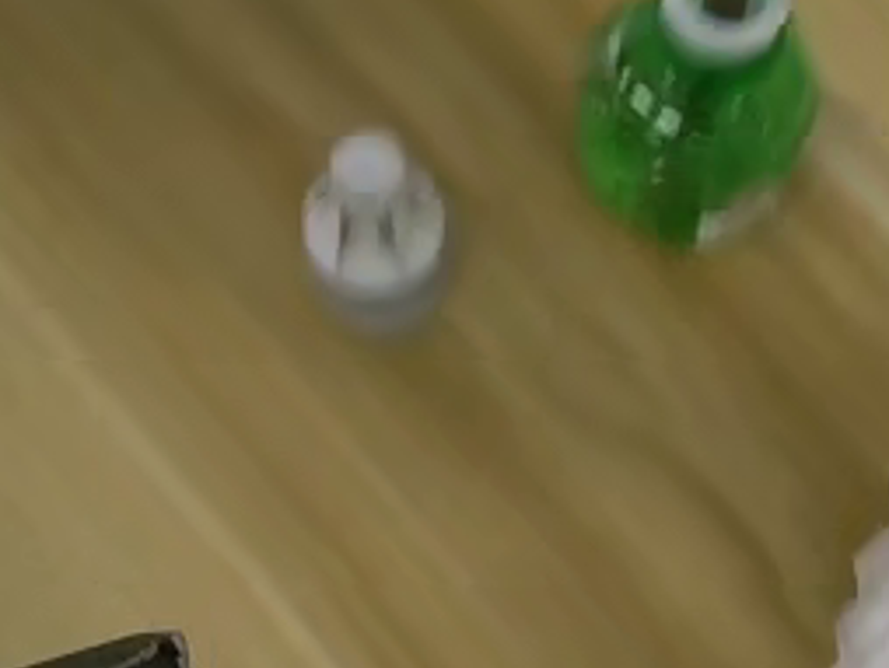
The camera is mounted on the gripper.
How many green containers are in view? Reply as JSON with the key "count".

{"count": 1}

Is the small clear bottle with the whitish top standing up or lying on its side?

Standing upright

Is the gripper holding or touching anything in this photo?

No, nothing can be seen held or touched by a gripper here.

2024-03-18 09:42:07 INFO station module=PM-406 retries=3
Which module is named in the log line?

The module named in the log line is PM-406.

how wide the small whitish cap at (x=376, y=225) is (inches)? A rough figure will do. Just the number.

1

